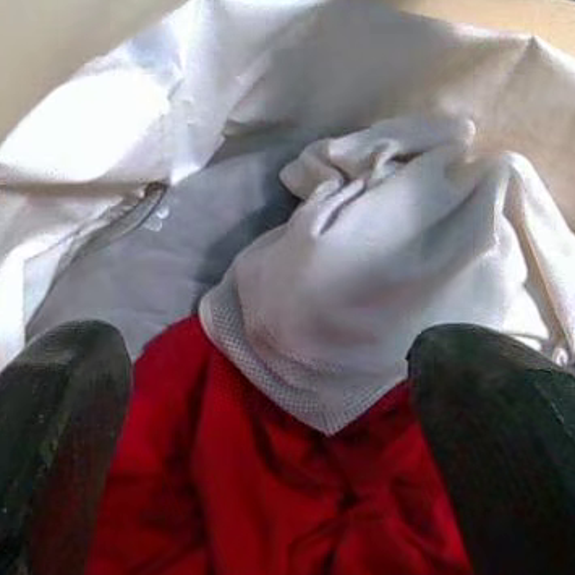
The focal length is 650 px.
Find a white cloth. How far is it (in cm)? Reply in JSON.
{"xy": [410, 237], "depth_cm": 27.7}
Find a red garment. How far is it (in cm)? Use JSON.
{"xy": [258, 545], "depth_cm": 26.9}
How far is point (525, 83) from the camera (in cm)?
32.0
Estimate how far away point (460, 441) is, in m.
0.085
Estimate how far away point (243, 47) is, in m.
0.338
